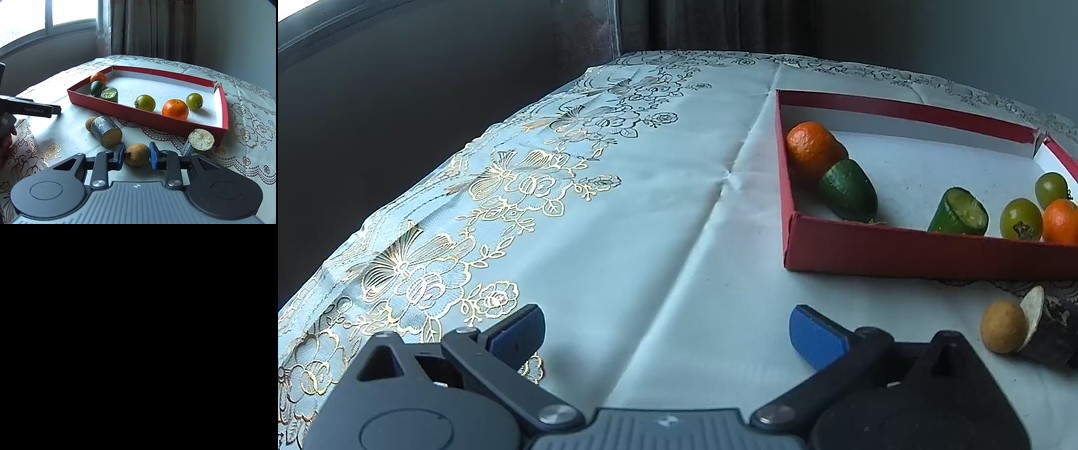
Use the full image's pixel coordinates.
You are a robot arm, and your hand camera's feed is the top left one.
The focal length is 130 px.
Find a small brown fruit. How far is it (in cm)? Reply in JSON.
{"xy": [137, 154], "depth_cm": 13.8}
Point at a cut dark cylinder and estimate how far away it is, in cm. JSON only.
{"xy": [106, 131], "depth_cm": 15.6}
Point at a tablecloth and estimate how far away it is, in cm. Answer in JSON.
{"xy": [68, 136], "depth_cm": 18.5}
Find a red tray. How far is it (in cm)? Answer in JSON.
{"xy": [148, 119], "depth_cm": 19.0}
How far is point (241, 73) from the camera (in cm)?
76.7
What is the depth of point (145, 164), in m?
0.15
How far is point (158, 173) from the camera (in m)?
0.14
